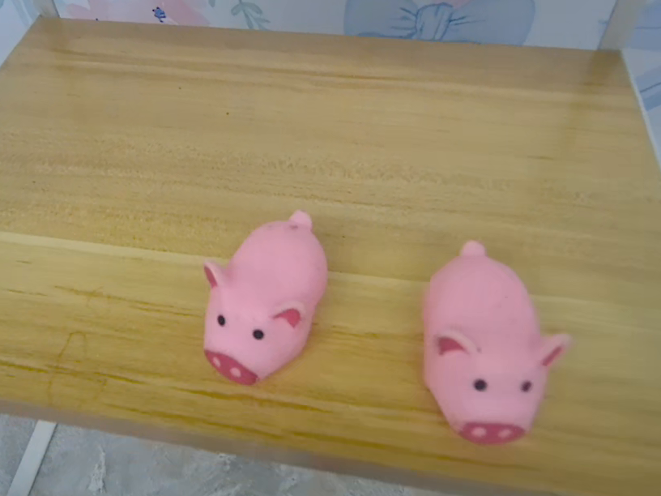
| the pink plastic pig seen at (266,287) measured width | 4 cm |
